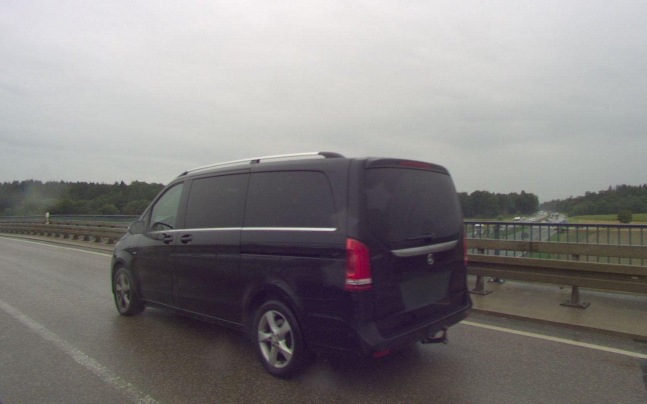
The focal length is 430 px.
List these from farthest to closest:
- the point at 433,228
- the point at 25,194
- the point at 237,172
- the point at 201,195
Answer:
the point at 25,194 > the point at 201,195 > the point at 237,172 > the point at 433,228

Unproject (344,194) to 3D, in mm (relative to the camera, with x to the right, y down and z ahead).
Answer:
(152, -51, 2995)

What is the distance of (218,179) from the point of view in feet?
14.3

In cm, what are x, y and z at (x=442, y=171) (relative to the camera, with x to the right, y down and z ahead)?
(74, -19, 264)

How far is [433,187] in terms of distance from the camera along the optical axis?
2.67 meters

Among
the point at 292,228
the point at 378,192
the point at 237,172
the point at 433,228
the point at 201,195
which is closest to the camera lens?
the point at 433,228

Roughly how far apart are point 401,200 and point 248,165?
74.2 inches

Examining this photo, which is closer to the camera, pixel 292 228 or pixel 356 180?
pixel 356 180

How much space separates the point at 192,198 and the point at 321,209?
1.99 meters

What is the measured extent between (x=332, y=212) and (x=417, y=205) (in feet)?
2.19

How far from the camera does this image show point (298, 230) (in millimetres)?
3470

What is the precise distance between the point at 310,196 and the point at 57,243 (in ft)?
58.4

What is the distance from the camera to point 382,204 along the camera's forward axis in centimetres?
287

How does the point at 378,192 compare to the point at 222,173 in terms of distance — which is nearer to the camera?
the point at 378,192

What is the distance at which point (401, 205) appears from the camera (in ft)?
9.06

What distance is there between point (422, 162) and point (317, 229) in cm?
97

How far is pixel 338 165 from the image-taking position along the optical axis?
2930 mm

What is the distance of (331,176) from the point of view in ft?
11.1

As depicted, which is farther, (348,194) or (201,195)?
(201,195)

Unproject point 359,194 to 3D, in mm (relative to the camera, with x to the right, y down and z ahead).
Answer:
(260, -54, 3074)

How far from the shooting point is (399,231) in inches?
108

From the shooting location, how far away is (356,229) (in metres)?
3.04

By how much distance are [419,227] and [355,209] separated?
0.49m
